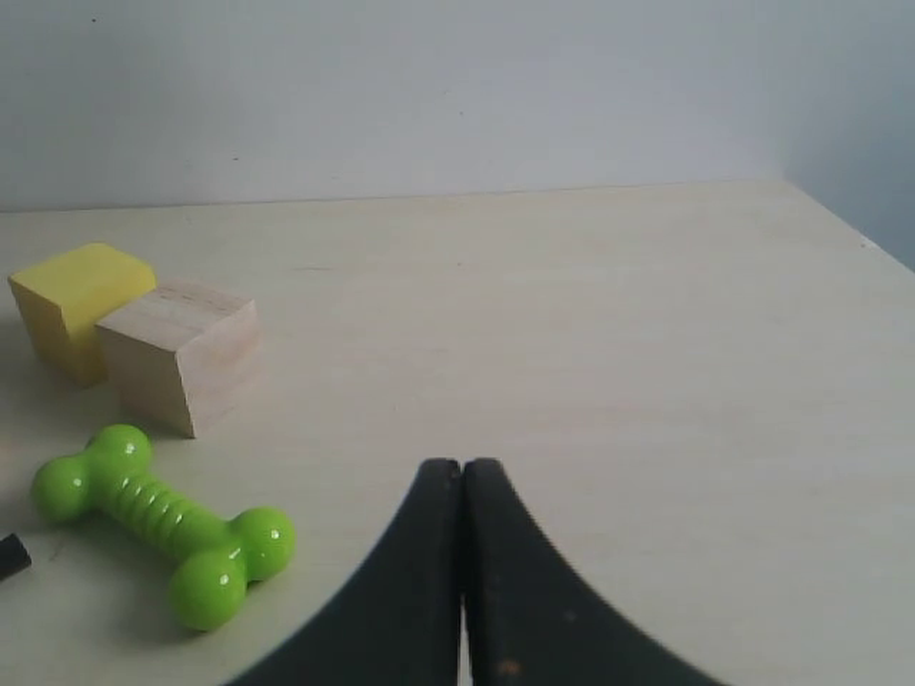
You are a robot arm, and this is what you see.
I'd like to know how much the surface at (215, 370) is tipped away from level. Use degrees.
87 deg

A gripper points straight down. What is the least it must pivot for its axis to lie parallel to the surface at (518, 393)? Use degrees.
90 deg

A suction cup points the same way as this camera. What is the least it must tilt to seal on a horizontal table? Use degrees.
56 deg

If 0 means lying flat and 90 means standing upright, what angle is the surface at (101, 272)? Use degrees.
1 deg

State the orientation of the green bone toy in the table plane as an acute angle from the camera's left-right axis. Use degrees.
33 deg

